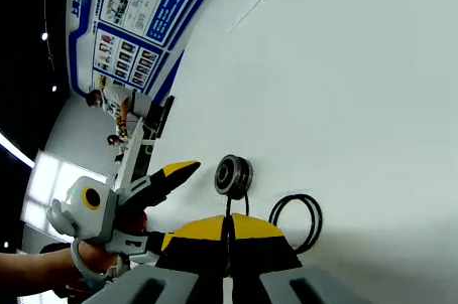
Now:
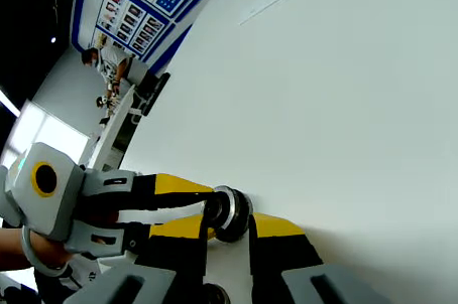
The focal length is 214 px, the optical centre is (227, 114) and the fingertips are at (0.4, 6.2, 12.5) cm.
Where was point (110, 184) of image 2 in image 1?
[136, 188]
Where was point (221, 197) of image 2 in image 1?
[227, 163]
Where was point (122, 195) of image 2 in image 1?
[145, 191]
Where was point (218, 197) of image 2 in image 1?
[224, 163]
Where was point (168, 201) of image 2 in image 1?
[177, 178]
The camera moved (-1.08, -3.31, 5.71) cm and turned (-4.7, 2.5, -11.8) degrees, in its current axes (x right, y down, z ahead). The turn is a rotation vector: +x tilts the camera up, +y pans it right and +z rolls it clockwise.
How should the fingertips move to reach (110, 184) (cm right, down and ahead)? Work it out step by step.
Match in image 1: (136, 188)
Lens distortion: too large to triangulate
Estimated depth ≈ 16.2 cm
Right of the camera ≈ -10.4 cm
Down from the camera ≈ 6.3 cm
Offset = (right, down, depth) - fingertips = (-10.4, 6.3, 16.2) - (0.4, 6.2, 12.5) = (-10.8, 0.1, 3.7) cm
Between the fingers? no
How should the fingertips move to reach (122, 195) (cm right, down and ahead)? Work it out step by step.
Match in image 1: (145, 191)
Lens distortion: too large to triangulate
Estimated depth ≈ 15.2 cm
Right of the camera ≈ -8.7 cm
Down from the camera ≈ 6.7 cm
Offset = (right, down, depth) - fingertips = (-8.7, 6.7, 15.2) - (0.4, 6.2, 12.5) = (-9.1, 0.5, 2.7) cm
Between the fingers? no
